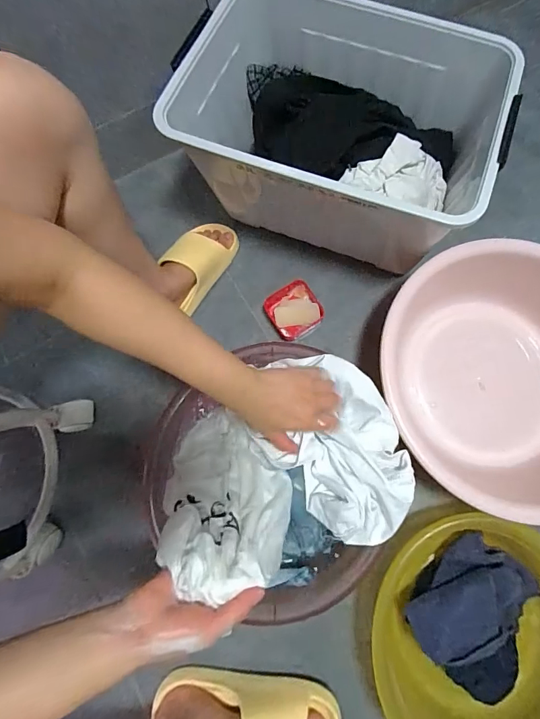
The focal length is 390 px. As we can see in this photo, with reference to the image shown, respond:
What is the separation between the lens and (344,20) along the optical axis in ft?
1.657

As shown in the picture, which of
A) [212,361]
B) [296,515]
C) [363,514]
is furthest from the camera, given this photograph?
[296,515]

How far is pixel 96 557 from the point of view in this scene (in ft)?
2.264

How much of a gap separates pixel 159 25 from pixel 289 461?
2.372 feet

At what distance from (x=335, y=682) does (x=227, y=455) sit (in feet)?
1.201

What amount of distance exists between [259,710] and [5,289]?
59.8 centimetres

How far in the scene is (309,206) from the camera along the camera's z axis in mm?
636

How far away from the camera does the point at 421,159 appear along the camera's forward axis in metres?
0.523

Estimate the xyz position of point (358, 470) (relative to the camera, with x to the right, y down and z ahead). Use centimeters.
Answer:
(12.0, 13.4, 52.8)

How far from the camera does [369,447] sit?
527 mm

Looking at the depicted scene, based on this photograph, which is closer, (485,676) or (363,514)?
(363,514)

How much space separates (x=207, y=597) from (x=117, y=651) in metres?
0.075

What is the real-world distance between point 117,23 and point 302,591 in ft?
2.835

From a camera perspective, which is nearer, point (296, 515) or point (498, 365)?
point (296, 515)

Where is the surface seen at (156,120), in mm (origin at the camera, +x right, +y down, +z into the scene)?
(-142, -309, 474)

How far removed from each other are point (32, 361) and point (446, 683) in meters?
0.760

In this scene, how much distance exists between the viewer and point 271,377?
471 millimetres

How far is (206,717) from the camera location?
23.10 inches

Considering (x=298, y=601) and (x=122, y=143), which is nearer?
(x=298, y=601)

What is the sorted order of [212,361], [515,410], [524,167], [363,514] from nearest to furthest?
[212,361] → [363,514] → [515,410] → [524,167]

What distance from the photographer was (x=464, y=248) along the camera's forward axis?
54.7 cm

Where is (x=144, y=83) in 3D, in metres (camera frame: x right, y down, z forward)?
(-0.220, -0.494, 0.652)

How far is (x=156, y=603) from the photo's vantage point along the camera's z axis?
15.96 inches
